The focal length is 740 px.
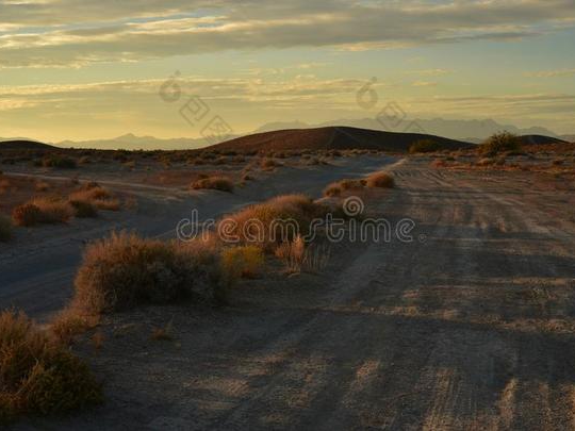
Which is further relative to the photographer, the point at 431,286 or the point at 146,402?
the point at 431,286

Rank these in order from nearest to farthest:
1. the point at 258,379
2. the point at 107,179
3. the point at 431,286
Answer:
the point at 258,379 → the point at 431,286 → the point at 107,179

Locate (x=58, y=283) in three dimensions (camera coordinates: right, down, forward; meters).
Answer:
(-4.09, 1.21, 13.29)

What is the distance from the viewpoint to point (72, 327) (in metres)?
8.45

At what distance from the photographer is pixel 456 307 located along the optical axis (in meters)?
10.5

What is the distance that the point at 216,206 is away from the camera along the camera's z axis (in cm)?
2910

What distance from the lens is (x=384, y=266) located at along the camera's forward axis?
13999 millimetres

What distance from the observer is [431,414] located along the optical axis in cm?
643

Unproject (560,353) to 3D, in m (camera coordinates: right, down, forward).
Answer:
(3.06, 1.55, 8.24)

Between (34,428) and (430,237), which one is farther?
(430,237)

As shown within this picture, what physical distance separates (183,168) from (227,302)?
4870 centimetres

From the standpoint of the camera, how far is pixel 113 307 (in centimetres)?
953

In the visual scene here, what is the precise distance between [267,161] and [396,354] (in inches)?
2113

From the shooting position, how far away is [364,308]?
10497 millimetres

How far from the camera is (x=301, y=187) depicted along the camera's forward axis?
134 ft

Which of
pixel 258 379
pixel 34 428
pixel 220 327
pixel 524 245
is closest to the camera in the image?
pixel 34 428

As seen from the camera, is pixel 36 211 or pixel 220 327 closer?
pixel 220 327

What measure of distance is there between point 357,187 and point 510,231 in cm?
1712

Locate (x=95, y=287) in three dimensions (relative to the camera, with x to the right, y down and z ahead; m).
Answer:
(-2.48, 0.93, 9.61)

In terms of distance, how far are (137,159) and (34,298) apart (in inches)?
2507

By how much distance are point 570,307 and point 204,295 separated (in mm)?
5164

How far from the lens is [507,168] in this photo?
5865cm

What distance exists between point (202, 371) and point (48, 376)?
6.08 ft
